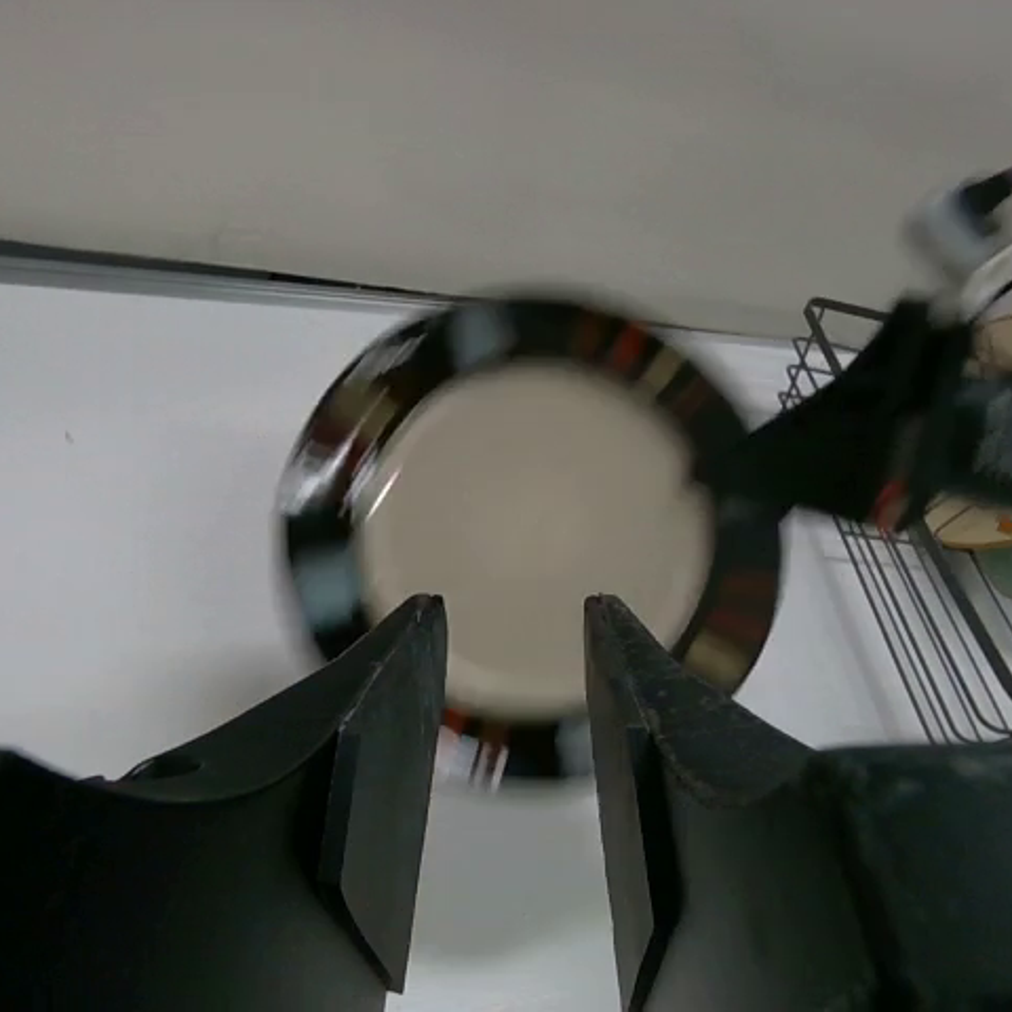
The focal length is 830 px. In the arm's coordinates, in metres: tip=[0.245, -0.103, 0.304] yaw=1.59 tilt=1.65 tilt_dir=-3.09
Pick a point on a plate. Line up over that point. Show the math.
Plate: pixel (492, 462)
Where the gripper would land: below the picture
Gap right in the picture ≈ 0.023 m
Gap up in the picture ≈ 0.191 m
Picture right, in the arm's axes = (cos(yaw), sin(yaw)) = (cos(1.59), sin(1.59)) = (-0.019, 1.000)
Picture up, in the arm's axes = (-sin(yaw), cos(yaw)) = (-1.000, -0.019)
Move = gap right × picture right + gap up × picture up = 0.023 × (-0.019, 1.000) + 0.191 × (-1.000, -0.019) = (-0.191, 0.019) m
Target = tip + move = (0.245, -0.103) + (-0.191, 0.019) = (0.054, -0.084) m
Distance to move = √((-0.191)² + 0.019²) = 0.192 m
Lined up before the move (within 0.02 m)? 0.192 ≥ 0.02, so no
